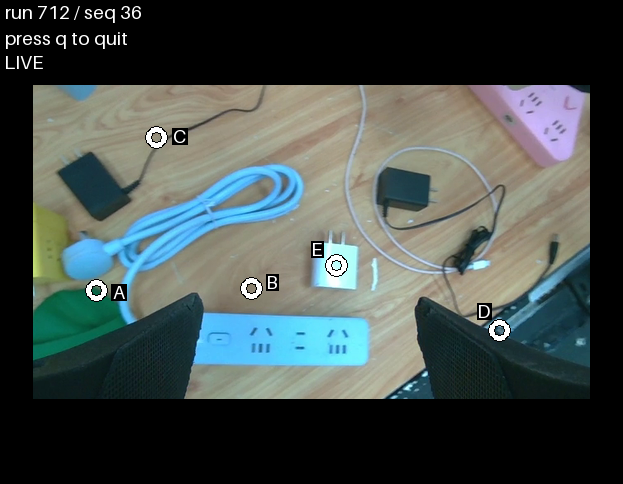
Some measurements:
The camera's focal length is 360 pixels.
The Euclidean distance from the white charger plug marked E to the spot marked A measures 0.214 metres.
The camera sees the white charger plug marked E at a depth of 0.335 metres.
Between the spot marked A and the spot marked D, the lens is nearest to the spot marked A.
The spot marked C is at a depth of 0.349 metres.
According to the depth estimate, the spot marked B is 0.343 metres from the camera.
